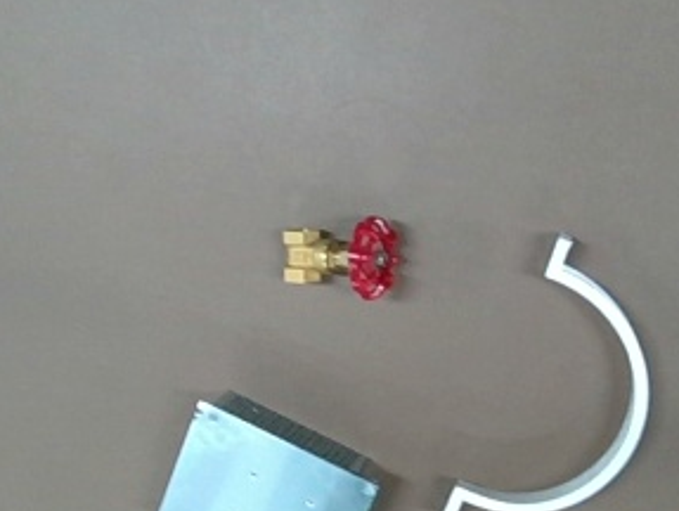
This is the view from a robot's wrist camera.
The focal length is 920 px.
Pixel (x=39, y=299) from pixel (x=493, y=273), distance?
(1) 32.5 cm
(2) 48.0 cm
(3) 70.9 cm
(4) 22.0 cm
1

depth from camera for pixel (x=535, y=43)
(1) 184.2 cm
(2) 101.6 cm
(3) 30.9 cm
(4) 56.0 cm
4

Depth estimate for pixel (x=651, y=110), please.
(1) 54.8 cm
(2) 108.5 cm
1

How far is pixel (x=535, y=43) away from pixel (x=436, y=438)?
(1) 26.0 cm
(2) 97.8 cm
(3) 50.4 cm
1

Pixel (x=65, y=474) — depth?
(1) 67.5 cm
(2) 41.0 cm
1

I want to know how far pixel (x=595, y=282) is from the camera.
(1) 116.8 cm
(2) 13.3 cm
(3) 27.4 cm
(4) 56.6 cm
4

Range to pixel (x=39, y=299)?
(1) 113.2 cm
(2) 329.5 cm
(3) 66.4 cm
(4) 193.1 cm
3

